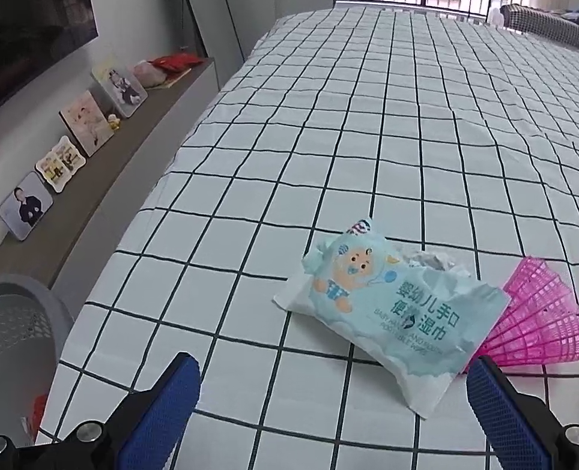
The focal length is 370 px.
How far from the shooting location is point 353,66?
0.482 m

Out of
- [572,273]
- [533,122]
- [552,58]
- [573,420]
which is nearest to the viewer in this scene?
[573,420]

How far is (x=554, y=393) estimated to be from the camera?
154 mm

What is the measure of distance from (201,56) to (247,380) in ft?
5.976

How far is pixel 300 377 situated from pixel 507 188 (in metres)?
0.237

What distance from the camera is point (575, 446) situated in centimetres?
5.2

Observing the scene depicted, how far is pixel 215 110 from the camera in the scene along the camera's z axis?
0.408 meters

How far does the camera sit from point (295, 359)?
19.1cm

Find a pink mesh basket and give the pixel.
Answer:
(542, 325)

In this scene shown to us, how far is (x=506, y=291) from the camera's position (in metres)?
0.171

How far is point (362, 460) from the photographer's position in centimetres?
14.9

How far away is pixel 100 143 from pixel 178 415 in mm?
1247

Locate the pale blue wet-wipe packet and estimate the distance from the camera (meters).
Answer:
(385, 322), 0.167 meters

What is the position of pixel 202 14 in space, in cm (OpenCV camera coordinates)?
(-47.1, -111.5, 159.3)

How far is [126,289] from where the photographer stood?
9.12 inches

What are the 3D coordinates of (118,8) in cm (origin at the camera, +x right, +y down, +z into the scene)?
(-74.9, -95.5, 122.4)

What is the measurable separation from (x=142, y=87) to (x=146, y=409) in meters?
1.575

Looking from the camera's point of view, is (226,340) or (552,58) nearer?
(226,340)

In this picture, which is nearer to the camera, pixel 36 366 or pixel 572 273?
pixel 572 273
